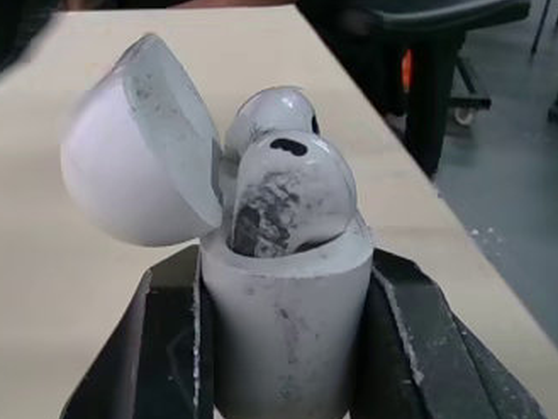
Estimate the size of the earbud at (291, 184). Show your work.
Real size ≈ 1.4 cm
Opposite edges: (291, 131), (291, 253)
Size in the image = 253 - 131 = 122 px
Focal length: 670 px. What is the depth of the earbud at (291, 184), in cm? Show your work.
Distance from the camera = focal length × real size / size in the image = 670 × 1.4 / 122 = 7.7 cm
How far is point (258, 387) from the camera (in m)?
0.078
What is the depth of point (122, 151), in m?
0.065
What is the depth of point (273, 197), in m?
0.070
